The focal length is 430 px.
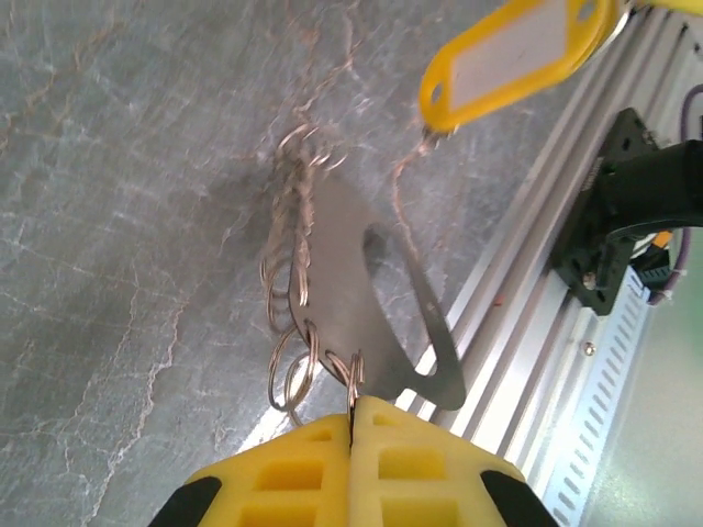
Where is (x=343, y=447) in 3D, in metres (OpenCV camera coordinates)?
(-0.001, 0.031, 0.074)

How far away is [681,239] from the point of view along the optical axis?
16.04 inches

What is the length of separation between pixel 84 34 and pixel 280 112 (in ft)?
0.293

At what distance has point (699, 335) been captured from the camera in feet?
1.345

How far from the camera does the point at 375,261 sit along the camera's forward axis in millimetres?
238

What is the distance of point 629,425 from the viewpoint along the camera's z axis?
33.5 centimetres

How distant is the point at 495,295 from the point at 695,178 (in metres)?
0.156

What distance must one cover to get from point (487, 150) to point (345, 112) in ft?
0.370

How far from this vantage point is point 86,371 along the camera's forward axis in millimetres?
164

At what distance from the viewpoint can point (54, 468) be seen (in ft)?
0.508

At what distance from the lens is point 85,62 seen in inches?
7.05

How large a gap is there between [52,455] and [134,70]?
6.24 inches

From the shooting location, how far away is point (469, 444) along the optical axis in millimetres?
70

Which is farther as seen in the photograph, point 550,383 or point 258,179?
point 550,383

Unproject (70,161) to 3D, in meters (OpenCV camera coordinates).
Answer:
(-0.110, -0.041, 0.171)

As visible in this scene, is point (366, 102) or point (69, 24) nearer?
point (69, 24)

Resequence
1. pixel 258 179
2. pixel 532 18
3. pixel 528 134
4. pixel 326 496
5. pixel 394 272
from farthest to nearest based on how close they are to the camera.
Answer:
pixel 528 134, pixel 394 272, pixel 258 179, pixel 532 18, pixel 326 496

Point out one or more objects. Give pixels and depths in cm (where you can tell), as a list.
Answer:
- key [516, 49]: 8.6 cm
- thin wire [398, 191]
